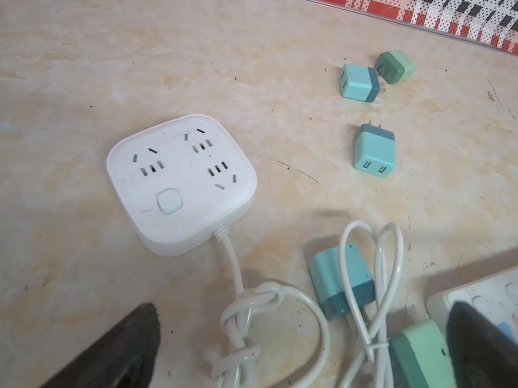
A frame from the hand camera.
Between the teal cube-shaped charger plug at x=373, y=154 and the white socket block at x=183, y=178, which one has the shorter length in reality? The teal cube-shaped charger plug.
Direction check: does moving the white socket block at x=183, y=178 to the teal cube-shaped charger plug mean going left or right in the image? Right.
